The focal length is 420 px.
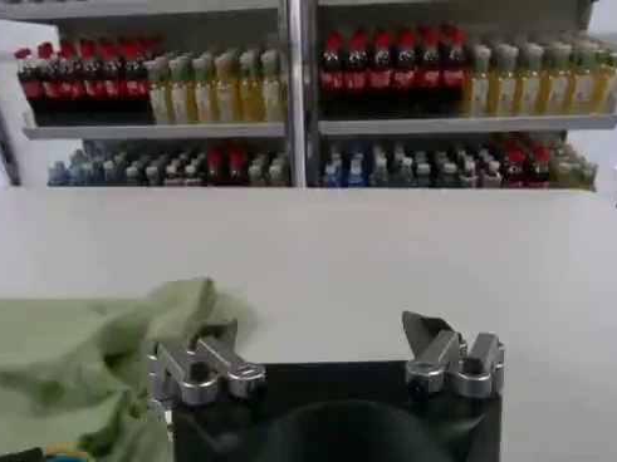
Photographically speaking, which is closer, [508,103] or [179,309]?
[179,309]

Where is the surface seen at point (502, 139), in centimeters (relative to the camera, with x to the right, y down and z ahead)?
(67.4, -31.7, 144.3)

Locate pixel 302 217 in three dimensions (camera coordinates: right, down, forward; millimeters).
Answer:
(-8, -17, 560)

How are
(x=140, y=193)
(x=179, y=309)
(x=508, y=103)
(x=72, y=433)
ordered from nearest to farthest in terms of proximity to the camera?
(x=72, y=433) < (x=179, y=309) < (x=140, y=193) < (x=508, y=103)

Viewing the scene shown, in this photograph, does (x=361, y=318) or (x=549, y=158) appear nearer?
(x=361, y=318)

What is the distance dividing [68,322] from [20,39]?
208.7 centimetres

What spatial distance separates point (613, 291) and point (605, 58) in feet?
3.63

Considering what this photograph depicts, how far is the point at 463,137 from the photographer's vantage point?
1505 millimetres

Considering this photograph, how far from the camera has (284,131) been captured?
1.31m

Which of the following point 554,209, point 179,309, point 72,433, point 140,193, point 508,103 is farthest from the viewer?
point 508,103

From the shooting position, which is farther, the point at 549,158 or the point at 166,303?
the point at 549,158

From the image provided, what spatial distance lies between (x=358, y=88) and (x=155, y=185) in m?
0.75

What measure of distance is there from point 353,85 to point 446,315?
40.53 inches

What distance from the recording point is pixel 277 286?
0.42m

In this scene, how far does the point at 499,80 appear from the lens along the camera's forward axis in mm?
1208

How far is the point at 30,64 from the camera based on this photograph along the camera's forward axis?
1.32 meters

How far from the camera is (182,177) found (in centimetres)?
141.9

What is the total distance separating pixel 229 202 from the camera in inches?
24.09

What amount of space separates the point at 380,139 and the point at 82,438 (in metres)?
1.39

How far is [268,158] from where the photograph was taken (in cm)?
148.9

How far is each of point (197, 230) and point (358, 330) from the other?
0.28 metres

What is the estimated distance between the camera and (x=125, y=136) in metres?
1.36

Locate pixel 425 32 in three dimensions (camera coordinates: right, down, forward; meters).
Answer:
(0.371, -0.632, 1.323)
